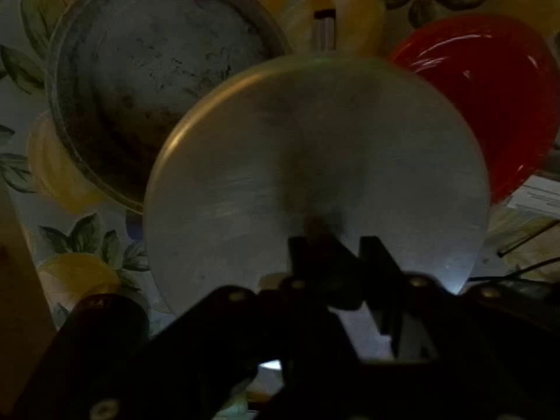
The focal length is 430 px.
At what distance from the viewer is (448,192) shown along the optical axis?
0.182 meters

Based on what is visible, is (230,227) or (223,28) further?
(223,28)

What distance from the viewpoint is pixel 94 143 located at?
30.1cm

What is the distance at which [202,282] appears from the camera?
0.189 m

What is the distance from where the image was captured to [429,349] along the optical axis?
0.322 ft

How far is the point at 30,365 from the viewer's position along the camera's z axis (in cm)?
138.4

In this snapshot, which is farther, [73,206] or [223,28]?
[73,206]

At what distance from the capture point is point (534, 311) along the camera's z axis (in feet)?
0.379

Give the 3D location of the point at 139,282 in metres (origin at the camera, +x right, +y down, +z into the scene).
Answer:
(-0.133, 0.069, 0.399)

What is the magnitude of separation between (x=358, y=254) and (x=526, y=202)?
26.0 cm

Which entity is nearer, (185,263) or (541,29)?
(185,263)

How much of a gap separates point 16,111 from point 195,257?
229mm

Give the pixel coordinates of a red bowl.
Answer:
(502,93)

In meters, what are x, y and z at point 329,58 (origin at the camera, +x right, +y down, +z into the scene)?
(0.017, -0.054, 0.154)

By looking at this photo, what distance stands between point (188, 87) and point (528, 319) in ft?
0.890

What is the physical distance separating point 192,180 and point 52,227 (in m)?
0.257

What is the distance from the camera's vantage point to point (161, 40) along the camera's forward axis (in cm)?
30.0

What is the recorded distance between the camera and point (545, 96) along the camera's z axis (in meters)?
0.302
